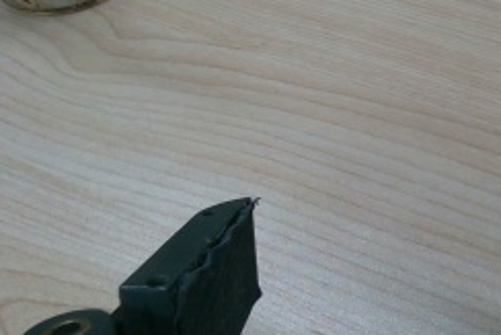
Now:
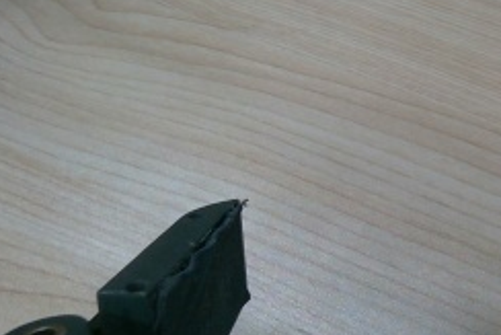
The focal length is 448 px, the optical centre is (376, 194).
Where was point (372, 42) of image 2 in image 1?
[376, 52]
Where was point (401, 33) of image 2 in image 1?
[404, 43]
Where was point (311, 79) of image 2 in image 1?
[318, 92]
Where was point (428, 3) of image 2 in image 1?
[429, 10]
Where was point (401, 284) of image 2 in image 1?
[409, 285]
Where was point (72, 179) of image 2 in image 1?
[104, 200]
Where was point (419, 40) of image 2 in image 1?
[422, 47]
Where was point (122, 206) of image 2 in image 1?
[149, 222]
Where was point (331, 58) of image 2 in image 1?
[337, 71]
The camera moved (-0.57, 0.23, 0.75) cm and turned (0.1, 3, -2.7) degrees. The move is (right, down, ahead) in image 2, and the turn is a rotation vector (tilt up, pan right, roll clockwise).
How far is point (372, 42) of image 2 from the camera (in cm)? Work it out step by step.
In image 1: (376, 52)
Lens distortion: small
With the camera's turn undone = (376, 52) rotated by (-0.1, -3, 2.7) degrees = (359, 52)
Shift in x = 359 - 372 = -13 px
Pixels from centre = 359 - 376 = -17 px
Depth = (focal length * move right - pixels from centre * move ahead) / shift = (448 * (-0.57) - (-17) * 0.75) / (-13) = (-255.36 - (-12.75)) / (-13) = -242.61 / (-13) = 18.7 cm
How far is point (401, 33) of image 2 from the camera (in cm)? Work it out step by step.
In image 1: (404, 43)
Lens distortion: small
With the camera's turn undone = (404, 43) rotated by (-0.1, -3, 2.7) degrees = (388, 45)
Shift in x = 388 - 401 = -13 px
Pixels from centre = 388 - 376 = 12 px
Depth = (focal length * move right - pixels from centre * move ahead) / shift = (448 * (-0.57) - 12 * 0.75) / (-13) = (-255.36 - 9) / (-13) = -264.36 / (-13) = 20.3 cm
